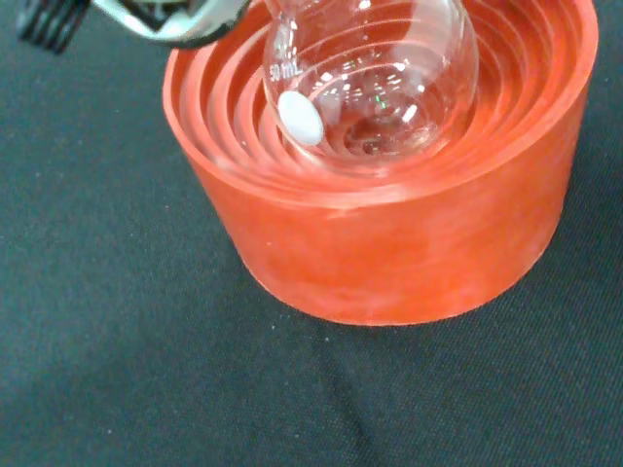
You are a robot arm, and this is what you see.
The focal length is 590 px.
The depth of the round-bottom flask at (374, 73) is 13 cm.
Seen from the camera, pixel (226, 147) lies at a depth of 13 cm.
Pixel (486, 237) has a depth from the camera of 12 cm.
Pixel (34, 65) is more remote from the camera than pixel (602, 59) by 6 cm.
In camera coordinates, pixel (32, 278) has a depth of 18 cm.
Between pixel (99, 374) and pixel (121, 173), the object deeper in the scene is pixel (121, 173).
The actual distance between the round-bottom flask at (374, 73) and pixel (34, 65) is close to 18 cm.
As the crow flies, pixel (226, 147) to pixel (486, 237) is 6 cm.
